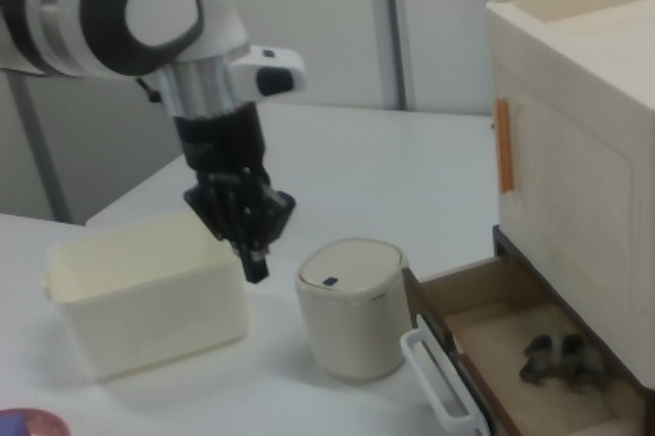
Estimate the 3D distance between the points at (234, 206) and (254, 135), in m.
0.070
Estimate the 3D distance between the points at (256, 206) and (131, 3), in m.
0.230
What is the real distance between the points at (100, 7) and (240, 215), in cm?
24.3
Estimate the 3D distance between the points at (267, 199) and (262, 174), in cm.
2.4
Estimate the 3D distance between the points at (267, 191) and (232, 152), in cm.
4.9
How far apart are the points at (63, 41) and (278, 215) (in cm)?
23.7
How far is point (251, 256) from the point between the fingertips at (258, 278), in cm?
3.1
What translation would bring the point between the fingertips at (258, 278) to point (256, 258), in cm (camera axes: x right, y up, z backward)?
0.2, 1.9, 2.6
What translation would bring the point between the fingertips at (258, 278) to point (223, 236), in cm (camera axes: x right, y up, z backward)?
-3.1, 4.0, 2.0
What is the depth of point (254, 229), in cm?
92.5
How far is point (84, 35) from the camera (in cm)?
70.4
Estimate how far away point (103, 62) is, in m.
0.719
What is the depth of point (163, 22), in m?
0.728
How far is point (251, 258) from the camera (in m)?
0.925
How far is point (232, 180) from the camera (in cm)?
87.9
